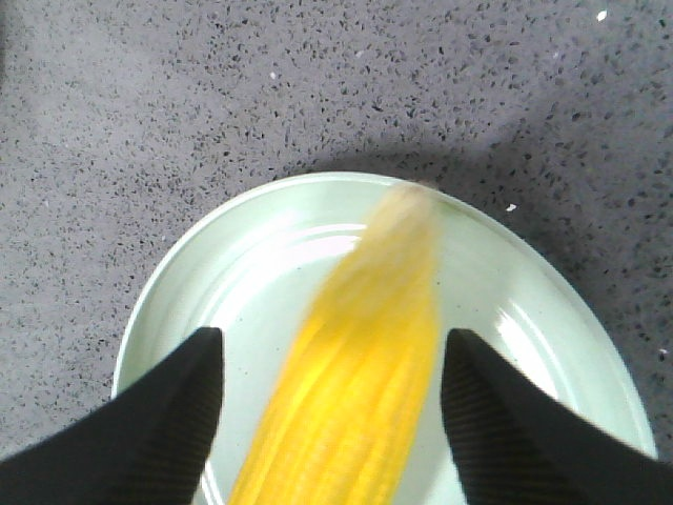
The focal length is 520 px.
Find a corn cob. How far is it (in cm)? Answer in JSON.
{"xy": [334, 433], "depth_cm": 15.5}
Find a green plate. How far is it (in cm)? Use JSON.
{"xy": [244, 273], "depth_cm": 21.3}
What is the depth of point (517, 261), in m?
0.163
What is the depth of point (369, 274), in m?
0.155
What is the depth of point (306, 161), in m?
0.221
